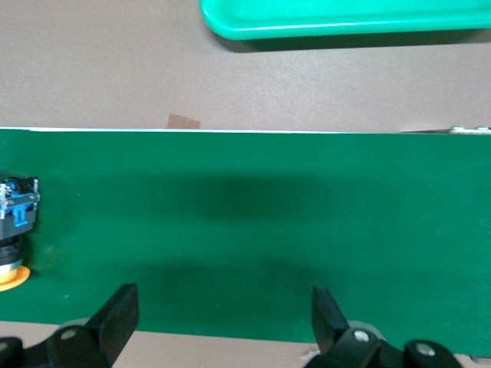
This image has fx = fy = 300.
[INFO] tool-frame planar gripper move to the button at (15, 230): 147 millimetres to the left, then 24 millimetres up
[INFO] the button at (15, 230) forward separation from the gripper tips along the approach axis: 41 millimetres
